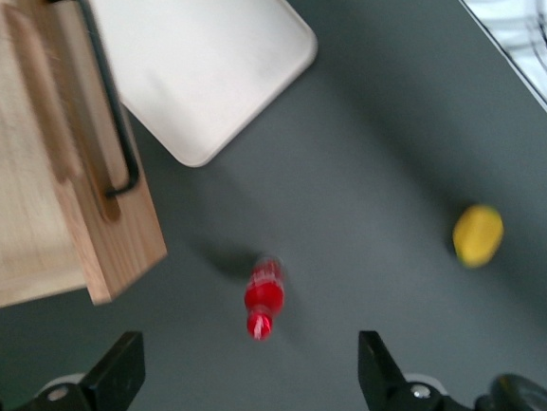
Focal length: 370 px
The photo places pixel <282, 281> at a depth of 20.7 inches.
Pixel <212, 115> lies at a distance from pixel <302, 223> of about 8.4 inches.
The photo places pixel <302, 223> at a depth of 22.4 inches.
